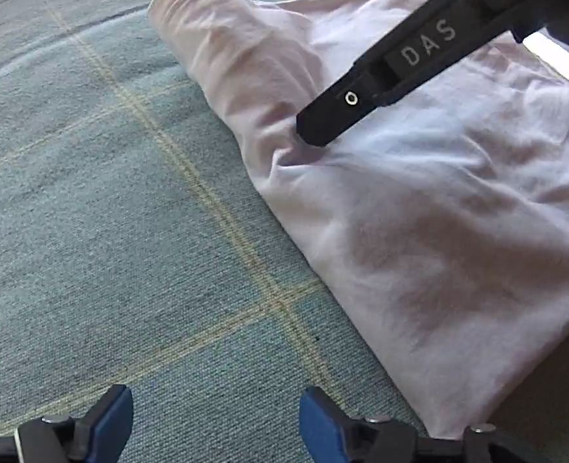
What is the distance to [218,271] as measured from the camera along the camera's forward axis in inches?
8.05

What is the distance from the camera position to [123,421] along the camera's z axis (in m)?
0.12

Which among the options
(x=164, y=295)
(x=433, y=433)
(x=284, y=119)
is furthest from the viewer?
(x=284, y=119)

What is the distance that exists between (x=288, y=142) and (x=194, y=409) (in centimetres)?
12.7

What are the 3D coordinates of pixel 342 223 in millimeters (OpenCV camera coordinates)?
(25, -4, 210)

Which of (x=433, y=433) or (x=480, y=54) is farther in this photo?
(x=480, y=54)

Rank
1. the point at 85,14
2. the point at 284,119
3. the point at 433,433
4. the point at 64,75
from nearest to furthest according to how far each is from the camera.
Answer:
the point at 433,433 < the point at 284,119 < the point at 64,75 < the point at 85,14

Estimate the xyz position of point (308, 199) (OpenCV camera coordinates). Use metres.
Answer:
(0.011, -0.014, 0.216)

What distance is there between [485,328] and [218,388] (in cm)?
11.4

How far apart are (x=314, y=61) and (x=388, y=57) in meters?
0.11

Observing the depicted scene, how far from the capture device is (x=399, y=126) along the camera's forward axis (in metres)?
0.25

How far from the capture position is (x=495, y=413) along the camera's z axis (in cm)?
19.0

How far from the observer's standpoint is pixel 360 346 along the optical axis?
19.5cm

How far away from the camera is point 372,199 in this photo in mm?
213

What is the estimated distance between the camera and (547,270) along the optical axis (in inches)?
8.23

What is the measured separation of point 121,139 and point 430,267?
0.17m

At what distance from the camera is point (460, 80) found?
0.904 feet

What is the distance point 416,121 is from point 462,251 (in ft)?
0.27

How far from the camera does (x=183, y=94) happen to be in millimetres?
272

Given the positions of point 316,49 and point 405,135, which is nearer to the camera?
point 405,135

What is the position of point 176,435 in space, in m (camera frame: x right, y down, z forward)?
(-0.039, 0.076, 0.167)

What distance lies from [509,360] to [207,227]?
0.475 feet
